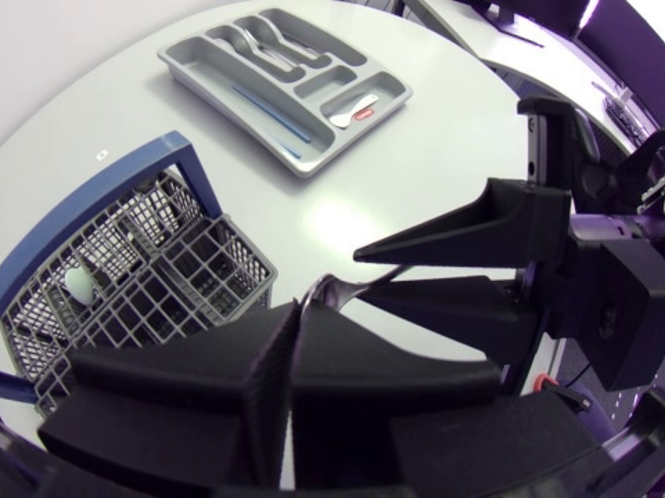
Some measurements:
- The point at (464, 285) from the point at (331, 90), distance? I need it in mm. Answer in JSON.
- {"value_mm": 431}
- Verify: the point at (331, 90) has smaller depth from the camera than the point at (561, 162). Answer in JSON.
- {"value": false}
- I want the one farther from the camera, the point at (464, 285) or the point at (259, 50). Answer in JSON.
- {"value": "point at (259, 50)"}
